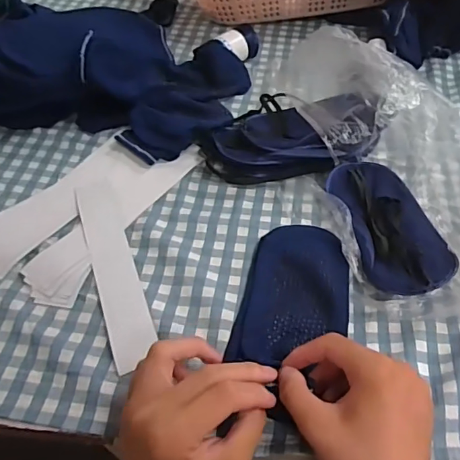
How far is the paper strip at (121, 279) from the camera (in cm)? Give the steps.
Opposite edges: (91, 185), (136, 368)
Physical span ~ 16.9 cm
Span in pixels = sqrt((136 - 91)**2 + (368 - 185)**2) = 188 px
Focal length ~ 460 px
Depth = focal length * physical span / span in pixels = 460 * 16.9 / 188 = 41.4 cm
